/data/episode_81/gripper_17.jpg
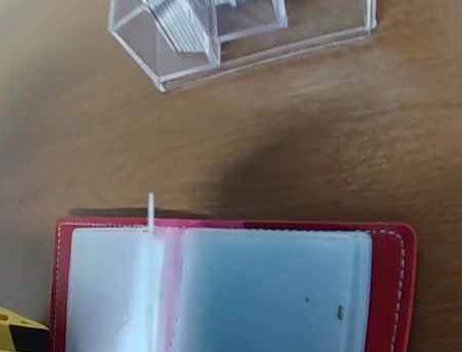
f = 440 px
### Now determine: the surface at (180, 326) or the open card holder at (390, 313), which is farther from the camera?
The surface at (180, 326) is more distant.

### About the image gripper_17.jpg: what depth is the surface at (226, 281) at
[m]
Around 0.145 metres.

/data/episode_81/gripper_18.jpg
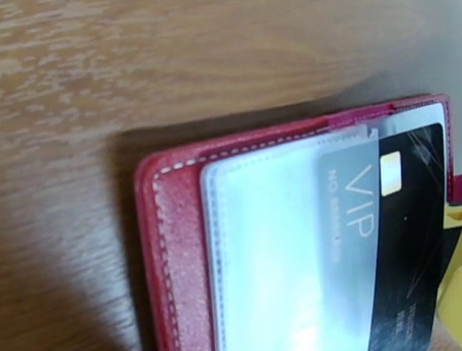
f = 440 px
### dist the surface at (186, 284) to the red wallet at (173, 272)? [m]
Looks like 0.004 metres.

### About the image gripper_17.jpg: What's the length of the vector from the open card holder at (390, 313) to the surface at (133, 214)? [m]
About 0.112 metres.

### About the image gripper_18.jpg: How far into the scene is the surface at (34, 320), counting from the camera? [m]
Estimated at 0.073 metres.

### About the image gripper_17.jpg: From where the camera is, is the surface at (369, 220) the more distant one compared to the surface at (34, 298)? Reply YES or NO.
NO.

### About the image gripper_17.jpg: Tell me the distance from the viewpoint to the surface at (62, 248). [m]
That's 0.202 metres.

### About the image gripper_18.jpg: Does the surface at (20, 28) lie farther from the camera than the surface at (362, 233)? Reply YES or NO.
NO.

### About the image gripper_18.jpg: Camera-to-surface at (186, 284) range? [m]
Estimated at 0.085 metres.

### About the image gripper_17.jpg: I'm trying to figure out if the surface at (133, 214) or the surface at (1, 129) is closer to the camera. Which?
the surface at (133, 214)

